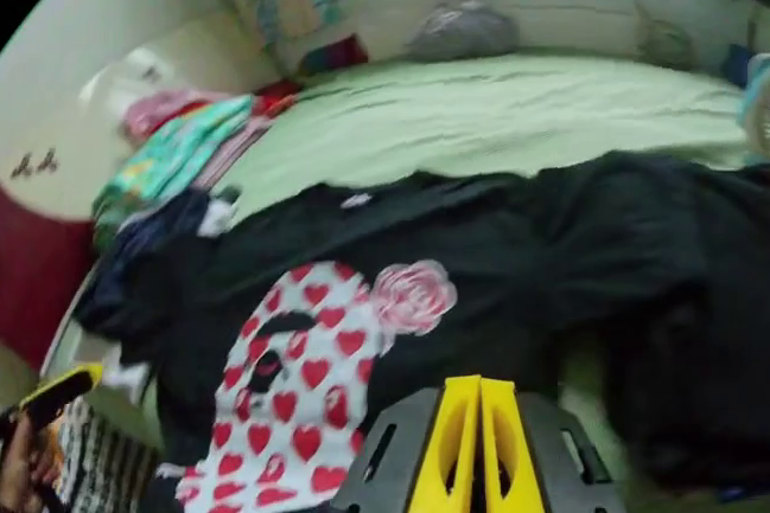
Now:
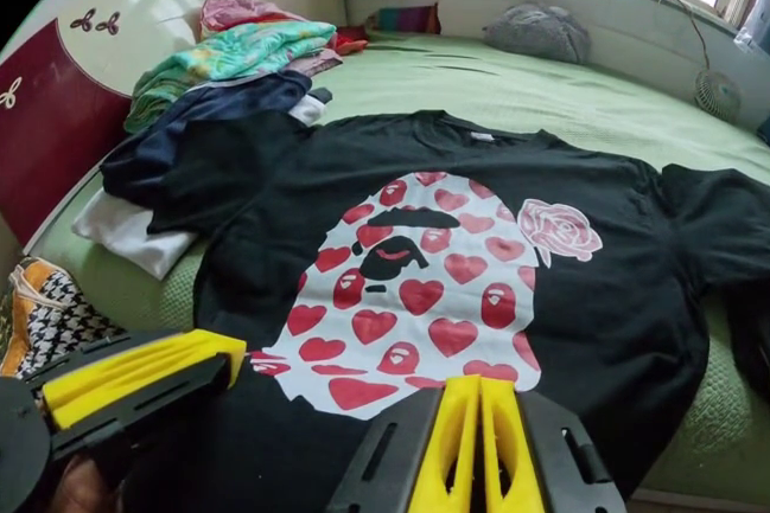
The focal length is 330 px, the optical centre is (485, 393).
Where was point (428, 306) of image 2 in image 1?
[289, 417]
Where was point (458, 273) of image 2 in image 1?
[310, 379]
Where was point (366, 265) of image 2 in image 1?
[253, 380]
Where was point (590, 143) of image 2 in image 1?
[474, 165]
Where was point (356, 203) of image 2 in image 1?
[250, 314]
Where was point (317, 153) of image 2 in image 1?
[223, 265]
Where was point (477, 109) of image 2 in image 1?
[365, 162]
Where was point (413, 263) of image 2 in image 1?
[280, 375]
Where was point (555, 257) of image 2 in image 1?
[398, 337]
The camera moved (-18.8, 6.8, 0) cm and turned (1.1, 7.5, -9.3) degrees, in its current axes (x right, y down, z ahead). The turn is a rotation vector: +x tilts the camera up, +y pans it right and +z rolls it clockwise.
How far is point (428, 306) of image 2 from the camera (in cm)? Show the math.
Match in image 1: (289, 417)
Lens distortion: too large to triangulate
Depth ~ 27.1 cm
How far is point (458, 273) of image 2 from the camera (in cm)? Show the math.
Match in image 1: (310, 379)
Lens distortion: too large to triangulate
Depth ~ 28.2 cm
